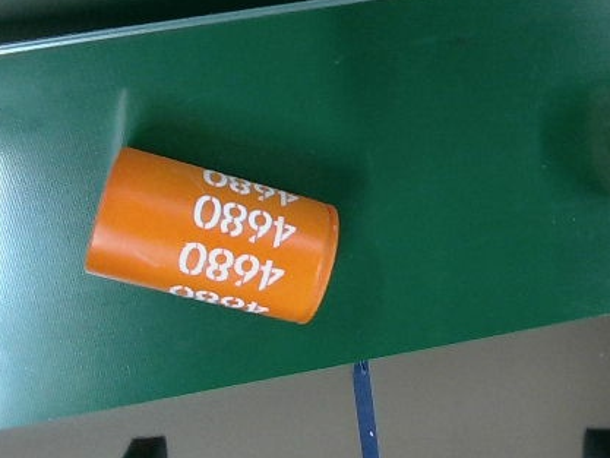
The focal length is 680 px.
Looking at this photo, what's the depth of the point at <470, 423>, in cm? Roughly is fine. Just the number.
41
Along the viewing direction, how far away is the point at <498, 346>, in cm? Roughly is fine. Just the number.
39
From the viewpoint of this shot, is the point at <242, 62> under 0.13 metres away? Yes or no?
No.
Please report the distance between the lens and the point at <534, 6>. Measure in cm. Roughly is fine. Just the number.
24
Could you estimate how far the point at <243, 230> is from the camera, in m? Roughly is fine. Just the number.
0.23
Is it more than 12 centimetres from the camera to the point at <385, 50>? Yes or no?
Yes.
